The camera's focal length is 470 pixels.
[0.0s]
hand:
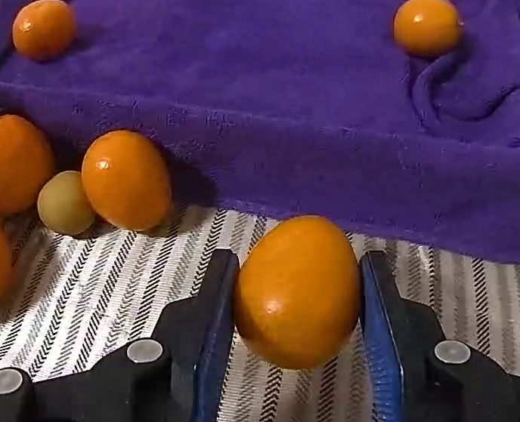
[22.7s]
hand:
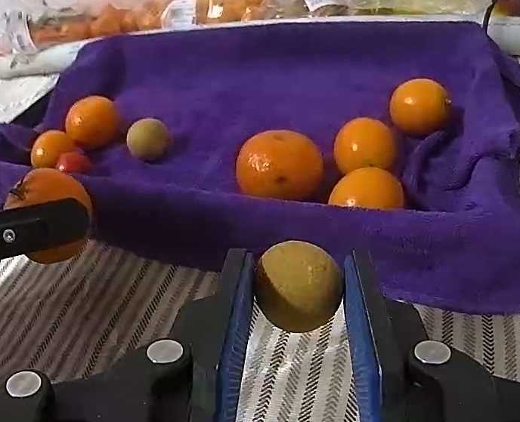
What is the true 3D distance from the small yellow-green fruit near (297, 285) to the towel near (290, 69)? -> Roughly 26.8 centimetres.
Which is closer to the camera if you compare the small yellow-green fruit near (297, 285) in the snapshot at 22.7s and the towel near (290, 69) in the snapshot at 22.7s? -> The small yellow-green fruit.
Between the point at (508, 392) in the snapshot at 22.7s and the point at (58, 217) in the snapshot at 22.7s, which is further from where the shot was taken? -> The point at (58, 217) in the snapshot at 22.7s.
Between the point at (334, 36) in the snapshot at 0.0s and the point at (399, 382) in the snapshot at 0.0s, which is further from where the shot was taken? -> The point at (334, 36) in the snapshot at 0.0s.
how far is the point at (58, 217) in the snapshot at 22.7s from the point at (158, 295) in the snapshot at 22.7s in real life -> Roughly 6.0 centimetres.
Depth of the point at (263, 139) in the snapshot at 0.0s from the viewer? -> Roughly 15.2 centimetres.
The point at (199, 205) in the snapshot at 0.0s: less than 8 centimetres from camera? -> No.
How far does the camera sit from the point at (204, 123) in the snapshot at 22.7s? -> Roughly 31.7 centimetres.
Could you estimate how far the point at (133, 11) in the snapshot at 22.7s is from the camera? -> Roughly 52.2 centimetres.
